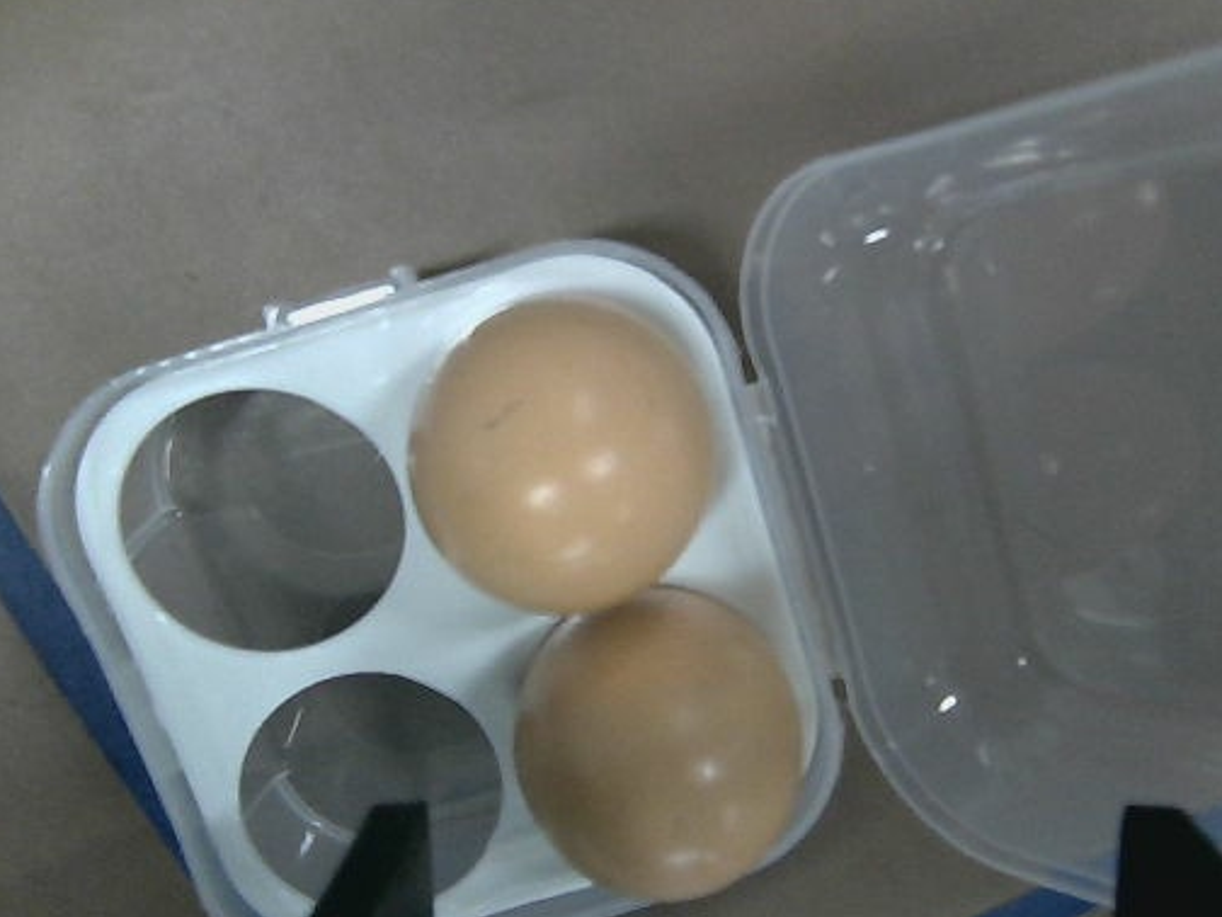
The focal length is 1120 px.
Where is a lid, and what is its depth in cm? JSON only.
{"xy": [1089, 343], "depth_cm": 20.1}
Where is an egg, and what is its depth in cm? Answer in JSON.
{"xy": [658, 726], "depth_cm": 14.8}
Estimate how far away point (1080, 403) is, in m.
0.203
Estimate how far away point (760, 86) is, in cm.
18.8
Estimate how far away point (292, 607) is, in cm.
19.0
